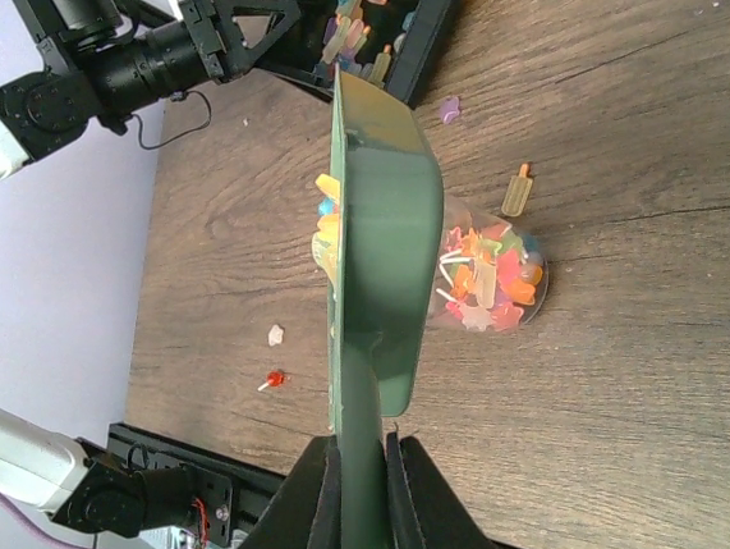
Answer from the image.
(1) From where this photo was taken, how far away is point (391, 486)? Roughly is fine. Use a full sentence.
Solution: Point (391, 486) lies at roughly 0.07 m from the camera.
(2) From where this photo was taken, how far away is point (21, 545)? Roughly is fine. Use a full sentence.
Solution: Point (21, 545) lies at roughly 0.70 m from the camera.
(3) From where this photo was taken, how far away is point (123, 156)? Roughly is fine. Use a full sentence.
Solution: Point (123, 156) lies at roughly 0.85 m from the camera.
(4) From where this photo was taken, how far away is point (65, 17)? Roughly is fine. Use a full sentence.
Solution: Point (65, 17) lies at roughly 0.41 m from the camera.
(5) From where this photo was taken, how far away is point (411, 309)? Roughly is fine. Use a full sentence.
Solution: Point (411, 309) lies at roughly 0.12 m from the camera.
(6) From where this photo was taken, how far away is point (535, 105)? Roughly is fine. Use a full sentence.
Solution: Point (535, 105) lies at roughly 0.35 m from the camera.
